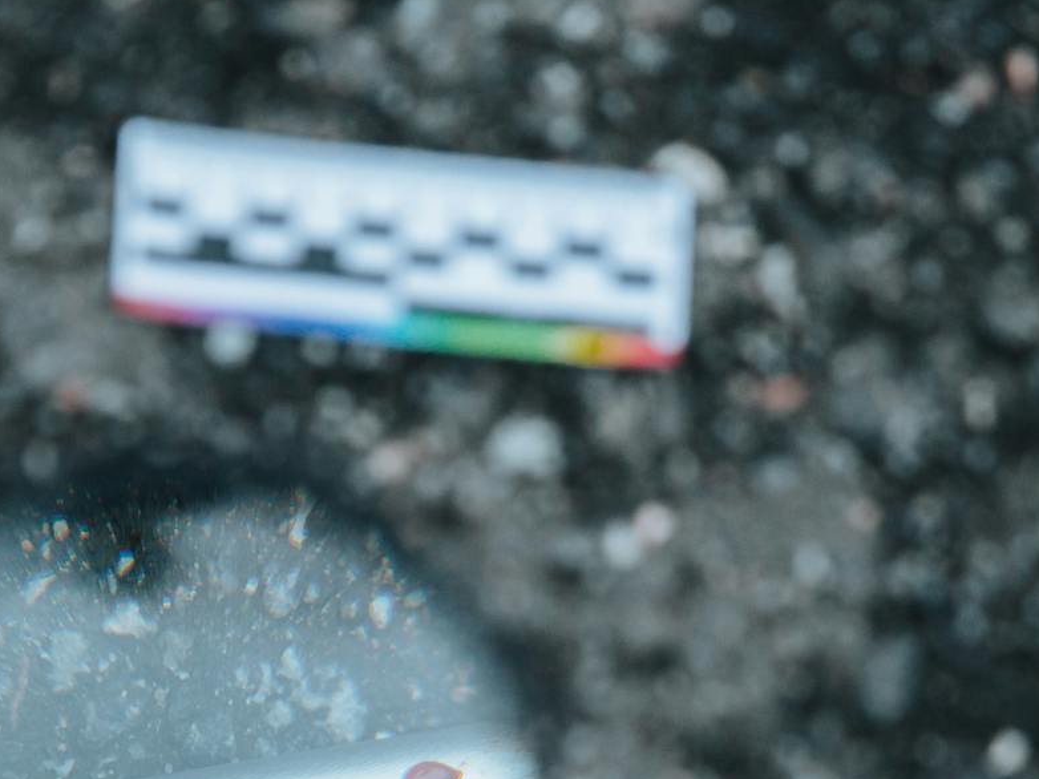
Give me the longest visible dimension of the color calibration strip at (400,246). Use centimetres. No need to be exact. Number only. 10
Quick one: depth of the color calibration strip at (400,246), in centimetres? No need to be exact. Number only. 40
